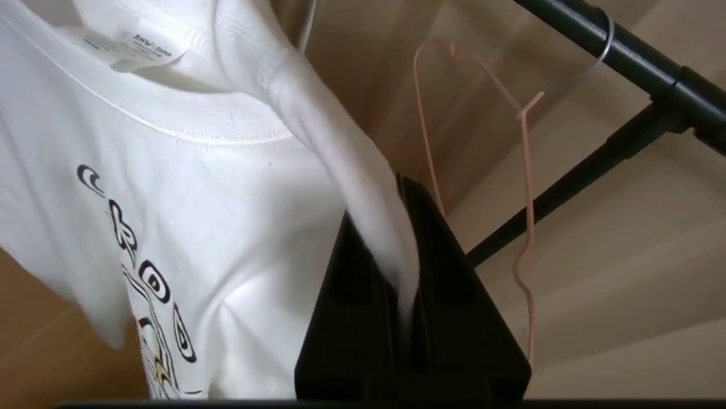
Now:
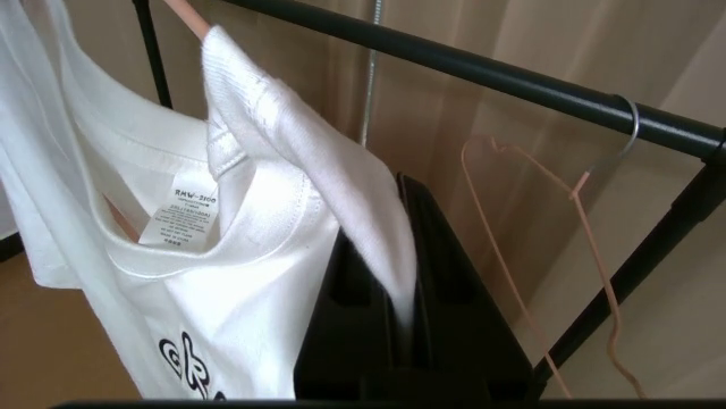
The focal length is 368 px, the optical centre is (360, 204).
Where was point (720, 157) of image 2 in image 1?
[671, 96]
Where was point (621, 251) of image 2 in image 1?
[540, 178]
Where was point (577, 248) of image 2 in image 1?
[503, 170]
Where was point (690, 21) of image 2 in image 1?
out of view
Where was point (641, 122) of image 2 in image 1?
[612, 44]
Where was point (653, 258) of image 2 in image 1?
[575, 186]
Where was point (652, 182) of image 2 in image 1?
[587, 117]
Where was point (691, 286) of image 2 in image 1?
[586, 217]
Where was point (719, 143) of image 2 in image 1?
[674, 82]
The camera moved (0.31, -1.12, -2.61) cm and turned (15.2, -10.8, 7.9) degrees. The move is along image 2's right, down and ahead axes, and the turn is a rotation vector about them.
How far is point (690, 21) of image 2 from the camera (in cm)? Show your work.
Same point in image 1: out of view, so can't triangulate
Depth by eye ≈ 36.4 cm
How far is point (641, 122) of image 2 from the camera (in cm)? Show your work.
Same point in image 1: (612, 44)
Lens distortion: small
Corrected for the turn = (612, 44) rotated by (-15.2, 10.8, -7.9) degrees = (677, 97)
Shift in x = 677 − 641 = 36 px
Pixels from centre = 677 − 360 = 317 px
Depth = (focal length × move right − pixels from centre × move ahead) / shift = (368 × 0.31 − 317 × (-2.61)) / 36 = (114.08 − (-827.37)) / 36 = 941.45 / 36 = 26.2 cm
